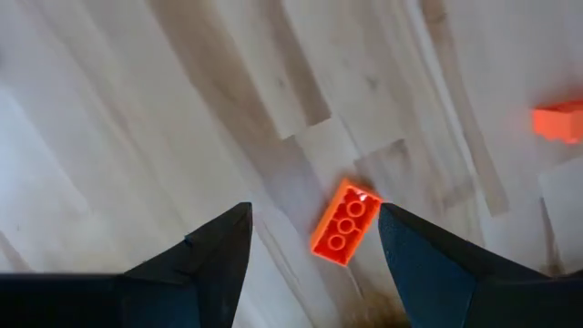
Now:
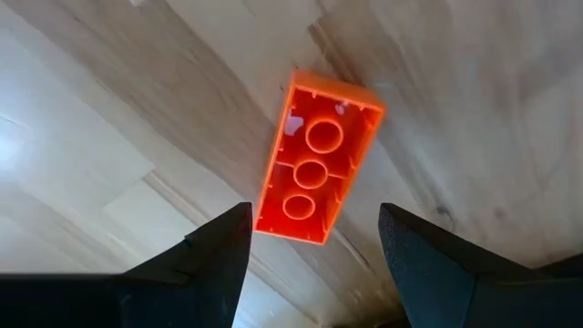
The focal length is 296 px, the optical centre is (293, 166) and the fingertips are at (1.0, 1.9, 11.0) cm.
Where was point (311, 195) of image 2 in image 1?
[344, 236]
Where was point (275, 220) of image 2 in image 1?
[324, 248]
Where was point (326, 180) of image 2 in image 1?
[352, 230]
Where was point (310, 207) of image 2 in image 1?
[342, 243]
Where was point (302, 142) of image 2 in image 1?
[345, 210]
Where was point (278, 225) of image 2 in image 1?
[324, 251]
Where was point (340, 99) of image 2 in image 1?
[363, 193]
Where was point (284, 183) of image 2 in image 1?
[331, 229]
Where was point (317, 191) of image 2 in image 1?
[347, 236]
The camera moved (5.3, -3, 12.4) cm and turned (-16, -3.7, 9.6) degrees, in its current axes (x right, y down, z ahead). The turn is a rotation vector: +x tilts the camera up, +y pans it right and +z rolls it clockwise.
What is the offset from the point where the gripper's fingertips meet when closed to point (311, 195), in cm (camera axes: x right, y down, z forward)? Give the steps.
In image 1: (344, 236)
Lens distortion: small
Corrected for the turn = (344, 236) rotated by (16, 3.7, -9.6) degrees = (367, 142)
Disparity in x = 367 − 311 = 56 px
Pixels from centre = 367 − 293 = 74 px
Depth = (focal length × move right − pixels from centre × move ahead) / disparity = (296 × 5.3 − 74 × 12.4) / 56 = (1568.8 − 917.6) / 56 = 651.2 / 56 = 11.6 cm
Right of the camera = (x − centre x) × depth / focal length = (311 − 293) × 11.6 / 296 = 0.7 cm
Down from the camera = (y − centre y) × depth / focal length = (195 − 166) × 11.6 / 296 = 1.1 cm
Offset = (right, down, depth) − fingertips = (0.7, 1.1, 11.6) − (1.0, 1.9, 11.0) = (-0.3, -0.8, 0.6) cm
Is that point where the fingertips would close? maybe
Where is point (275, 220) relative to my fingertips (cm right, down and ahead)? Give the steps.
In image 1: (324, 248)
Lens distortion: small
Corrected for the turn = (324, 248) rotated by (16, 3.7, -9.6) degrees = (348, 156)
Disparity in x = 348 − 275 = 73 px
Pixels from centre = 348 − 293 = 55 px
Depth = (focal length × move right − pixels from centre × move ahead) / disparity = (296 × 5.3 − 55 × 12.4) / 73 = (1568.8 − 682) / 73 = 886.8 / 73 = 12.1 cm
Right of the camera = (x − centre x) × depth / focal length = (275 − 293) × 12.1 / 296 = -0.7 cm
Down from the camera = (y − centre y) × depth / focal length = (220 − 166) × 12.1 / 296 = 2.2 cm
Offset = (right, down, depth) − fingertips = (-0.7, 2.2, 12.1) − (1.0, 1.9, 11.0) = (-1.7, 0.3, 1.1) cm
Is that point where the fingertips would close? maybe
